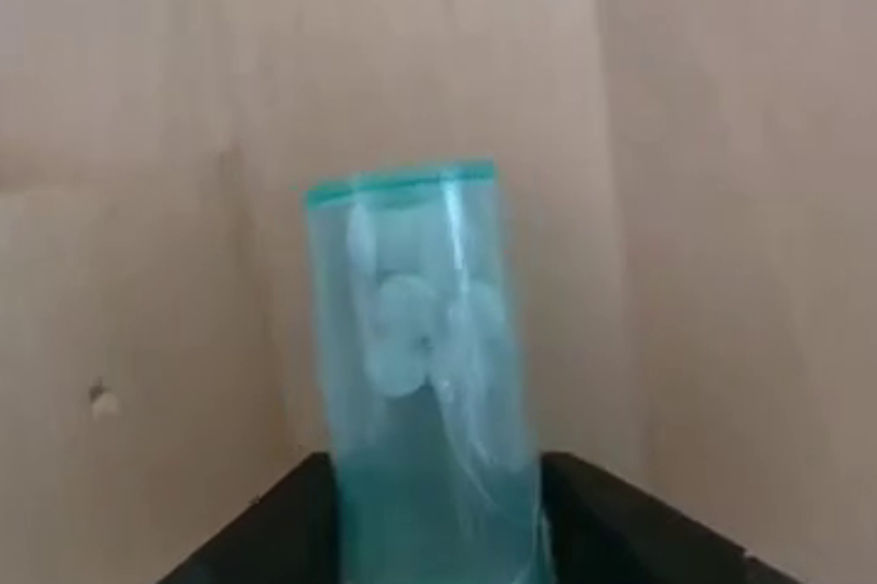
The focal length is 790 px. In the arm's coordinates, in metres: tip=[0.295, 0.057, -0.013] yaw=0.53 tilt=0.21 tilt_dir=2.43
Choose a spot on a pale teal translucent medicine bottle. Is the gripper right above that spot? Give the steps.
Pale teal translucent medicine bottle: pixel (421, 382)
Going straight down, the gripper lands at: (451, 489)
Gap right in the image ≈ -0.004 m
Gap up in the image ≈ 0.020 m
Image right, in the arm's axes = (cos(yaw), sin(yaw)) = (cos(0.53), sin(0.53)) = (0.863, 0.506)
Image up, in the arm's axes = (-sin(yaw), cos(yaw)) = (-0.506, 0.863)
Move = gap right × image right + gap up × image up = -0.004 × (0.863, 0.506) + 0.020 × (-0.506, 0.863) = (-0.014, 0.015) m
New position = tip + move = (0.295, 0.057) + (-0.014, 0.015) = (0.281, 0.072) m
Length of the move = √((-0.014)² + 0.015²) = 0.021 m
Lined up (within 0.02 m)? 0.021 ≥ 0.02, so no
